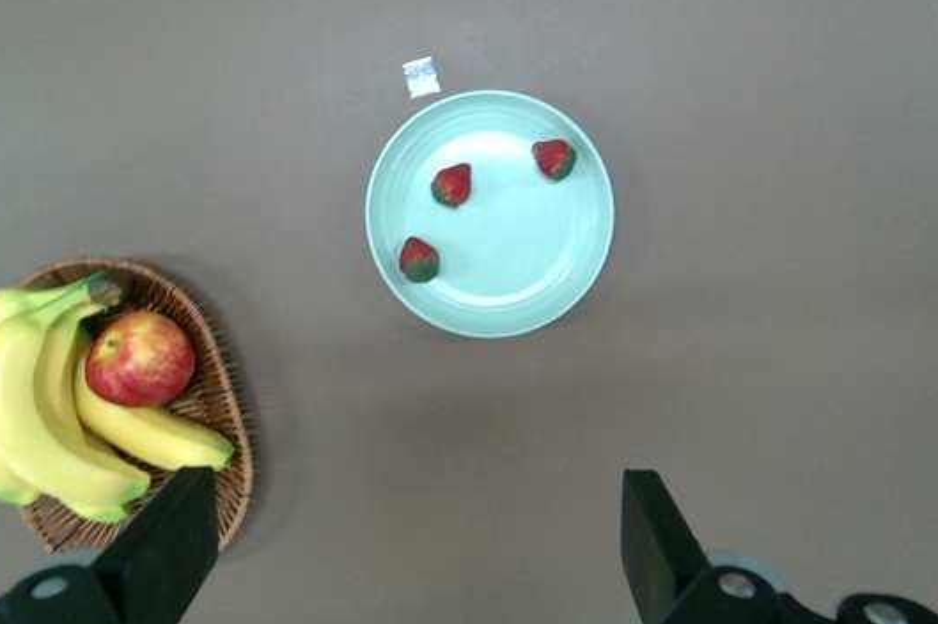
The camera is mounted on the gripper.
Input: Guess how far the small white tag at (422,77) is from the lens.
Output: 56.4 centimeters
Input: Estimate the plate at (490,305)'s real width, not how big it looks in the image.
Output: 19.9 centimeters
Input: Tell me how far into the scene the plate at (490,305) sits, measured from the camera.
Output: 56.6 centimeters
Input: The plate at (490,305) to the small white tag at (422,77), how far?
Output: 19.6 centimeters
